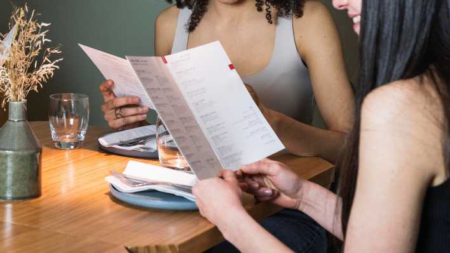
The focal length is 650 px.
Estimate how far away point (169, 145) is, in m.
1.578
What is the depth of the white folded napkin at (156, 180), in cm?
142.7
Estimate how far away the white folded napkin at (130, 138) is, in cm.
180.4
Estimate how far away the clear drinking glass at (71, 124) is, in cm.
173.8
